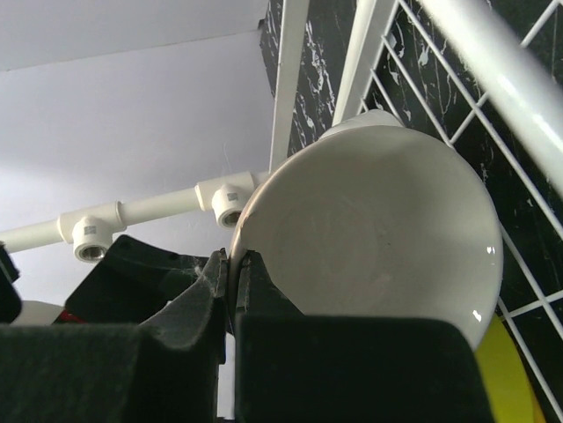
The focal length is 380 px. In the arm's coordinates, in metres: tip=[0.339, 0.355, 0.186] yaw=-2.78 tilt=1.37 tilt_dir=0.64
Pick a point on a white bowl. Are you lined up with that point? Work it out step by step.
White bowl: pixel (369, 225)
Where the gripper would land, going straight down: (437, 218)
Gap right in the picture ≈ -0.007 m
Gap up in the picture ≈ -0.009 m
Picture right, in the arm's axes = (cos(yaw), sin(yaw)) = (cos(-2.78), sin(-2.78)) = (-0.935, -0.354)
Picture up, in the arm's axes = (-sin(yaw), cos(yaw)) = (0.354, -0.935)
Move = gap right × picture right + gap up × picture up = -0.007 × (-0.935, -0.354) + (-0.009) × (0.354, -0.935) = (0.003, 0.011) m
New position = tip + move = (0.339, 0.355) + (0.003, 0.011) = (0.342, 0.366) m
Distance to move = √(0.003² + 0.011²) = 0.011 m
Lined up (within 0.02 m)? 0.011 < 0.02, so yes
